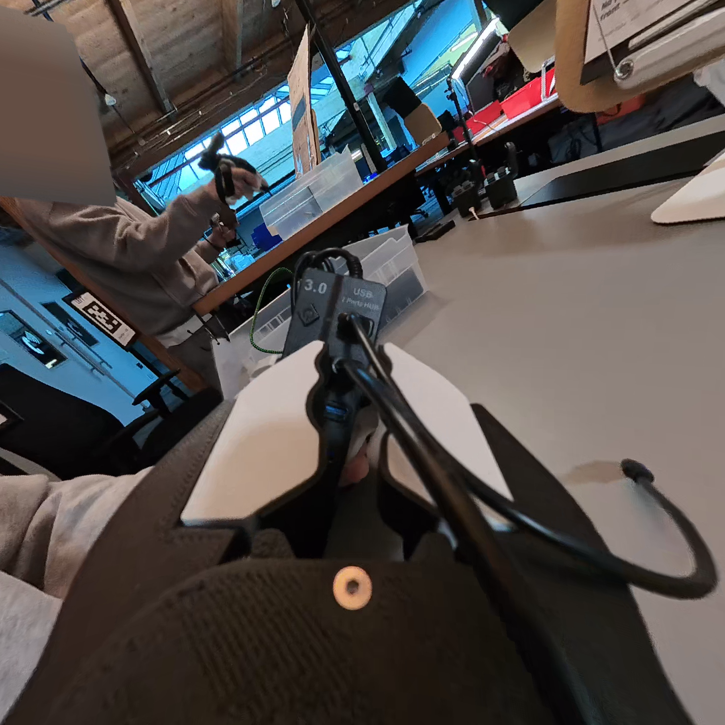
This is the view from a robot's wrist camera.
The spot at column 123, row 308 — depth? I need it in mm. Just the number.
1016

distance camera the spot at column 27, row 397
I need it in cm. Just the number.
112.8

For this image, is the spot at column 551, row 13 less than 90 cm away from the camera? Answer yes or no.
no

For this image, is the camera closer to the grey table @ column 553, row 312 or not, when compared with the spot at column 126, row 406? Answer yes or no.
yes

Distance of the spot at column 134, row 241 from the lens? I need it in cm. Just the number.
84.7

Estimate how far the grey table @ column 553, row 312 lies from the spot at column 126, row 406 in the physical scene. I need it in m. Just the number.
5.539

